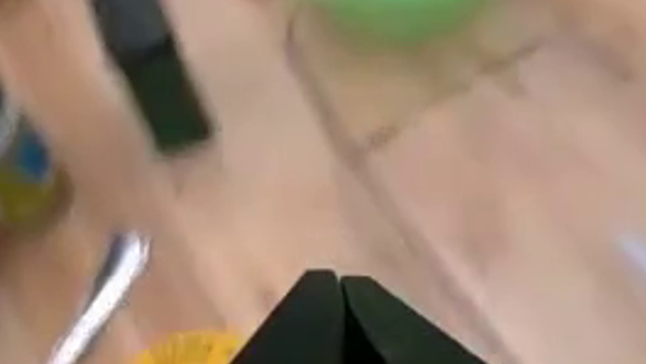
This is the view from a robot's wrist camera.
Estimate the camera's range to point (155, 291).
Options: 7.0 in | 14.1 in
14.1 in
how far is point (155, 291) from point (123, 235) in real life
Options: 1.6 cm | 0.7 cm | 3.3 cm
3.3 cm
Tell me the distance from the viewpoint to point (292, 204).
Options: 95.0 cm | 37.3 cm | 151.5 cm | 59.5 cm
37.3 cm
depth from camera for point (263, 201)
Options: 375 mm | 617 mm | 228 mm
375 mm
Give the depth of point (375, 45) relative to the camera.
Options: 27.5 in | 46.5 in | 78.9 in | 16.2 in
16.2 in
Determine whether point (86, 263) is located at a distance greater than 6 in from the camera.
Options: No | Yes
Yes
